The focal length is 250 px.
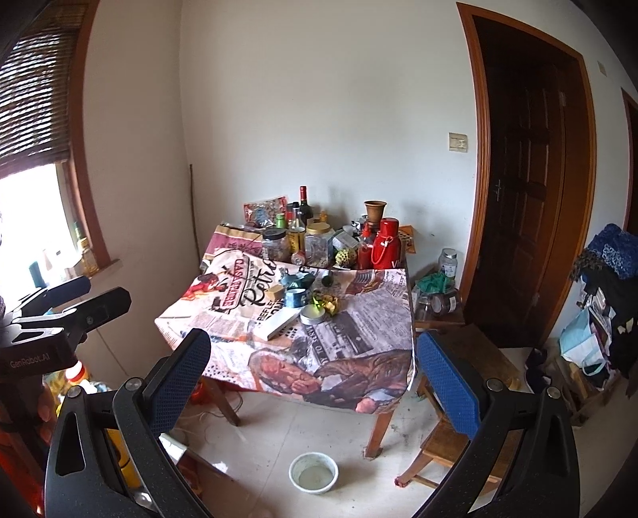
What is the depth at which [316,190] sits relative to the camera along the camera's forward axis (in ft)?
3.78

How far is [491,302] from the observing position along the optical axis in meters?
1.74

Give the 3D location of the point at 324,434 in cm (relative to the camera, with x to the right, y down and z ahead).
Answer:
(6.0, 82.6, 97.5)

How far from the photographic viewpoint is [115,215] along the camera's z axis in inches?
33.23

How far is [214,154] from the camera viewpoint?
1.20 meters

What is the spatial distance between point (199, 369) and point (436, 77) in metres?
1.23

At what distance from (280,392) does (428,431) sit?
0.85 meters

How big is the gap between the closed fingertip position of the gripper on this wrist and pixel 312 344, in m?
0.48

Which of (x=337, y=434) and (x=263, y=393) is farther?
(x=263, y=393)

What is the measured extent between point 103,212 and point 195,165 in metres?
0.64

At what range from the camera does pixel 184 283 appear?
4.420 feet

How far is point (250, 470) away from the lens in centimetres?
79.4

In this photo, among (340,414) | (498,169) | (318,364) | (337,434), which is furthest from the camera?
(498,169)

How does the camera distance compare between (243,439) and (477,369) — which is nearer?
(477,369)

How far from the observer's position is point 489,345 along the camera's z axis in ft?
2.61

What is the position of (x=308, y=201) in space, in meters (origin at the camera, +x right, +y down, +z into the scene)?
(-0.017, -0.303, 1.190)

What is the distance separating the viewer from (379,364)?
19.71 inches

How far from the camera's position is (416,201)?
3.413ft

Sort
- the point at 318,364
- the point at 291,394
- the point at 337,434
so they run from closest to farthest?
the point at 318,364 < the point at 291,394 < the point at 337,434

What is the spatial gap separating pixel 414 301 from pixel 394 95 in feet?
3.06

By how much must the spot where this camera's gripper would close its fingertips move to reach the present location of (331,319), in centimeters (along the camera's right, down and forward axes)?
(5.3, 12.0, 53.9)

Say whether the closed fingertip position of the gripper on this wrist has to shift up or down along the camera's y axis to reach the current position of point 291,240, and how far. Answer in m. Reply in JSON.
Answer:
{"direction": "up", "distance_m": 0.129}

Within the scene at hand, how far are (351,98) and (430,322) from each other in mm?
1075

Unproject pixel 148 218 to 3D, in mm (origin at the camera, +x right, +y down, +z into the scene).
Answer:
(-840, -228, 1050)

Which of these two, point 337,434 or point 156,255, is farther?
point 156,255

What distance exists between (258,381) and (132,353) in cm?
81.4

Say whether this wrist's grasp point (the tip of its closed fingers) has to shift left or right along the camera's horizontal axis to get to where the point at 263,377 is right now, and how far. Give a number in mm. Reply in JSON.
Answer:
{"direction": "left", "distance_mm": 134}
